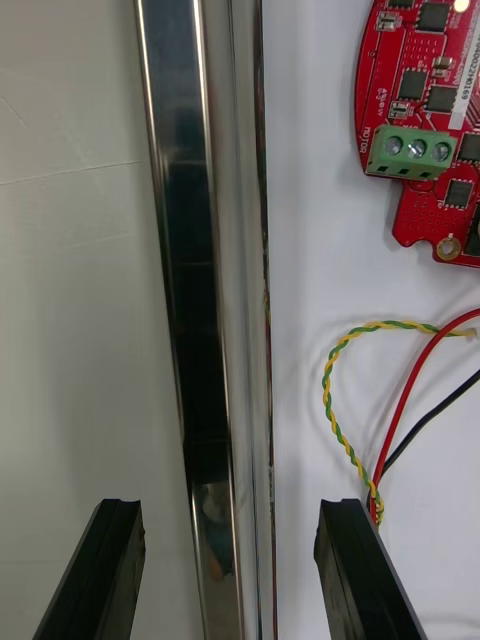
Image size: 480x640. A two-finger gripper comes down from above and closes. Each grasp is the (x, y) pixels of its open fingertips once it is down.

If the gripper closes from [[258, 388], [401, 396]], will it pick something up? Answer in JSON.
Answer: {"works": false, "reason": "blocked"}

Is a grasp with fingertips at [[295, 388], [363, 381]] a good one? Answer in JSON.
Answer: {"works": true}

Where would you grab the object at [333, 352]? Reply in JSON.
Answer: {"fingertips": [[280, 385], [372, 385]]}

